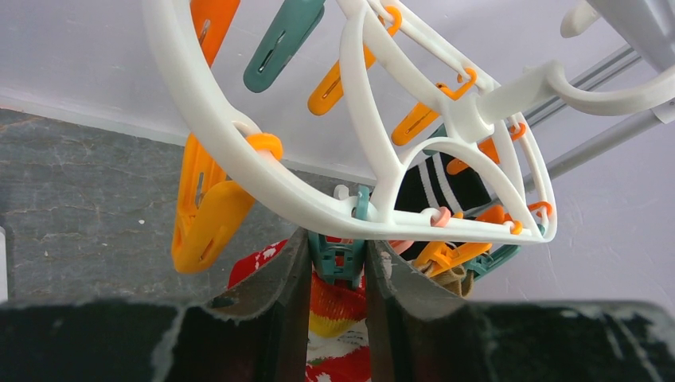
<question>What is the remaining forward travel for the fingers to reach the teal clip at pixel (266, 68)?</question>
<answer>approximately 0.081m</answer>
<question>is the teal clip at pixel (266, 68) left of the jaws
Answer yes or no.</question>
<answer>yes</answer>
